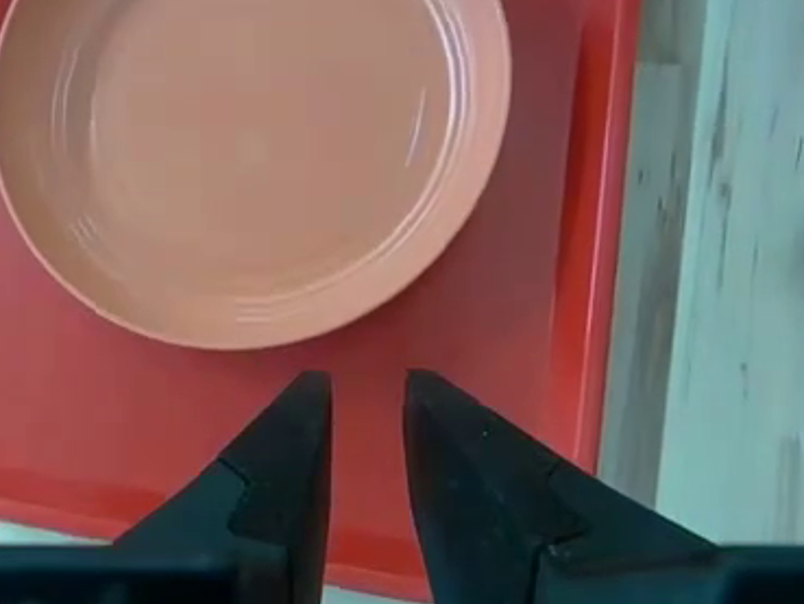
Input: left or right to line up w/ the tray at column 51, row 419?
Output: left
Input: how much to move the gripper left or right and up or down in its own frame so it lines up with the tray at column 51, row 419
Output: 0.143 m left, then 0.134 m down
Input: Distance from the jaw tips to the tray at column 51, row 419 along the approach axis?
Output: about 0.217 m
